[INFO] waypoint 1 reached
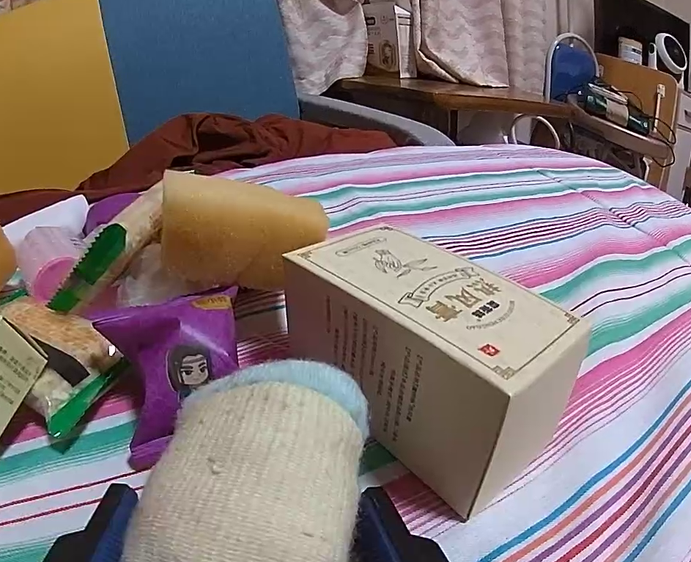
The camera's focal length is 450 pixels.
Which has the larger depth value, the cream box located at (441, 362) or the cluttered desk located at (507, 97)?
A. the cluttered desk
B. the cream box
A.

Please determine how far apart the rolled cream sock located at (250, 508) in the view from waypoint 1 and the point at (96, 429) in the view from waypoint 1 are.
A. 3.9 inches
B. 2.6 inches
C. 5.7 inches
A.

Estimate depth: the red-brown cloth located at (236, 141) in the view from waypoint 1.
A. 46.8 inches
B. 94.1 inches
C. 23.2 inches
C.

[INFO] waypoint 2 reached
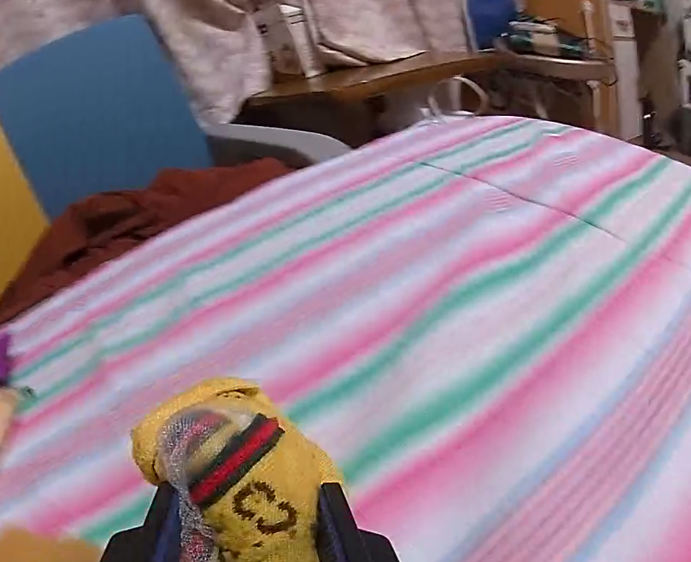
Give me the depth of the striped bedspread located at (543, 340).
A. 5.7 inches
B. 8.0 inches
B.

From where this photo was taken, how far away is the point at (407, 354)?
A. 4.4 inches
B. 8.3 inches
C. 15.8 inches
B.

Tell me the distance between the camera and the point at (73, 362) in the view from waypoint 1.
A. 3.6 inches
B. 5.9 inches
B.

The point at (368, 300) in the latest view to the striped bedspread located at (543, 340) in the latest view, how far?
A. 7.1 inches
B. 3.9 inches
B.

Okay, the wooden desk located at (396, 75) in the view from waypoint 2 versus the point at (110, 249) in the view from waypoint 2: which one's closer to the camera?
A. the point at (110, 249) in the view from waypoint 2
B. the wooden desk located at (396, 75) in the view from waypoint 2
A.

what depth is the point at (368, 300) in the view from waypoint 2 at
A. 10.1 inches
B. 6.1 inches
A.

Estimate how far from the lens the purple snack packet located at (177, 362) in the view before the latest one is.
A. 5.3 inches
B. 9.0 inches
A.

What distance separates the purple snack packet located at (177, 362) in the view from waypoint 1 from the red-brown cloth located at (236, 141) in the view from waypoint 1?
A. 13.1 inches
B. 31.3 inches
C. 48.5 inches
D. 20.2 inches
D.

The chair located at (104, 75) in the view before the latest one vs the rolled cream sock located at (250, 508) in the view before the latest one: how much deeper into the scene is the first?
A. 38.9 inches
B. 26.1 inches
B.

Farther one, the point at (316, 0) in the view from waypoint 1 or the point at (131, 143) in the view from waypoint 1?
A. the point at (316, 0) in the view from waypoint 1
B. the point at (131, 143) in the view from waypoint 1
A.

